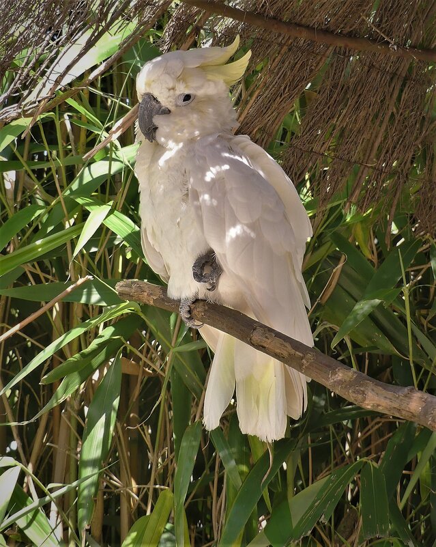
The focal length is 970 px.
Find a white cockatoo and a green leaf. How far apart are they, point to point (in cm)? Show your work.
White cockatoo: pixel (223, 229), depth ≈ 104.6 cm
Green leaf: pixel (97, 439), depth ≈ 120.4 cm
Offset across the image ≈ 29.7 cm
Depth offset = 120.4 − 104.6 = 15.8 cm
Distance = √(offset across the image² + depth offset²) = √(29.7² + 15.8²) = 33.6 cm
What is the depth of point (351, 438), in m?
1.343
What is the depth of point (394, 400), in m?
0.871
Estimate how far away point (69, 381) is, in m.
1.203
